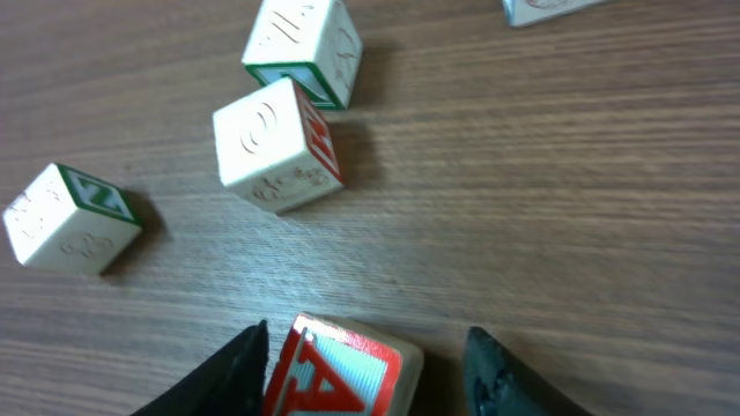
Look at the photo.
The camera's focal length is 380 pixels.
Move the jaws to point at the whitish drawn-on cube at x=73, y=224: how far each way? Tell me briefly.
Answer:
Roughly 110mm to the left and 7mm up.
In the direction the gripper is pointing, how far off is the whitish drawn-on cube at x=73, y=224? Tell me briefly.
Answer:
Around 52mm forward.
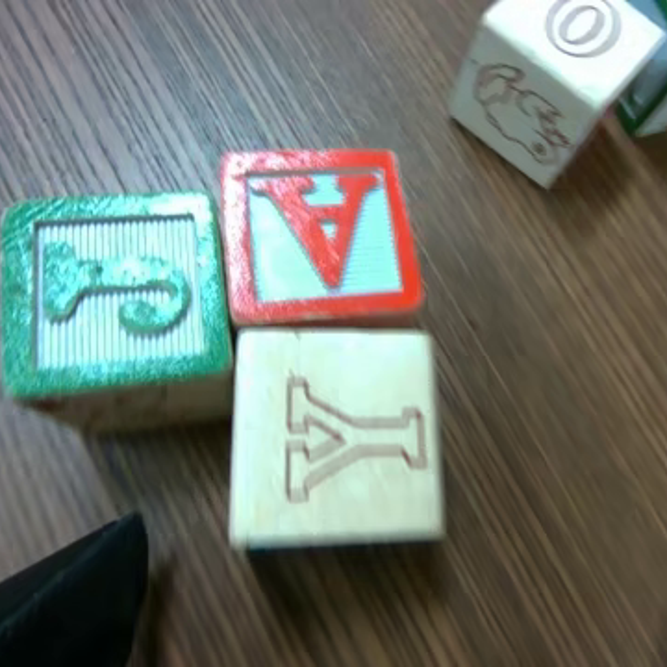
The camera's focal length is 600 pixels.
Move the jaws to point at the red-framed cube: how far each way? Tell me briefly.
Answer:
Roughly 16mm to the left and 43mm up.
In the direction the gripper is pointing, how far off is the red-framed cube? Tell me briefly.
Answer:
Around 21mm forward.
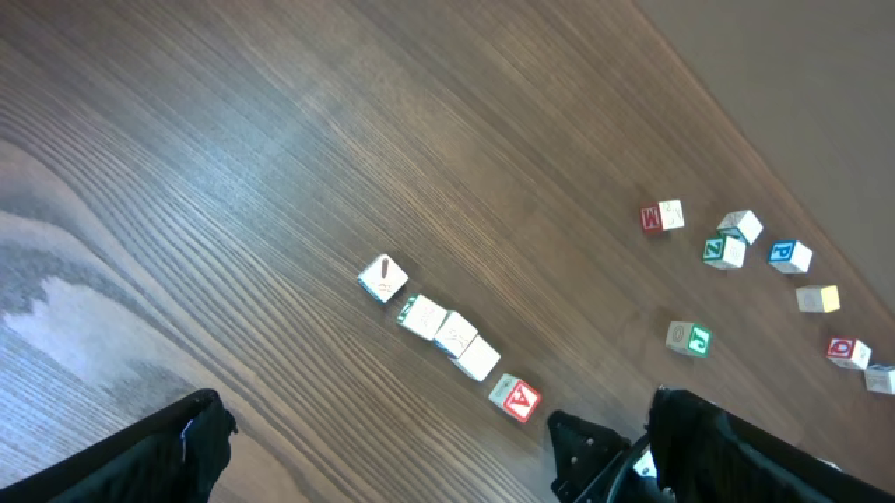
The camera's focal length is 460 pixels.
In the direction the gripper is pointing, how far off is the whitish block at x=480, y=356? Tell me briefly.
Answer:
Around 250mm forward.
